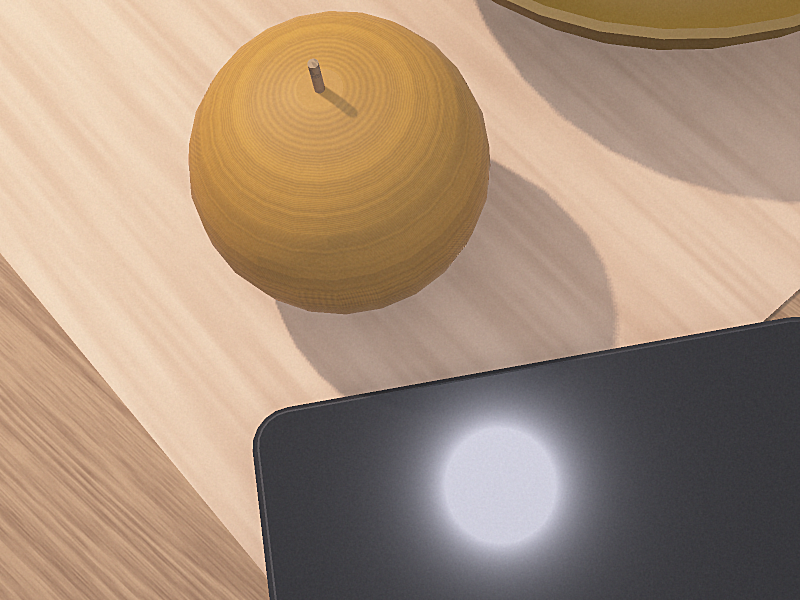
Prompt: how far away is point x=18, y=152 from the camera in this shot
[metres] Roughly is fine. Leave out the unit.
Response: 0.38

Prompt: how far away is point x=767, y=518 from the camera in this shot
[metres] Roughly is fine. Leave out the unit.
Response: 0.31

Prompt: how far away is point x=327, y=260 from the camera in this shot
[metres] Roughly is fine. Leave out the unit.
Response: 0.30

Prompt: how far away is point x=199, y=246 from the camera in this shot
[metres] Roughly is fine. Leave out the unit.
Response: 0.36

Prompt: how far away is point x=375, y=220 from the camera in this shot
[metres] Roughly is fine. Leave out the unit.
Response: 0.29

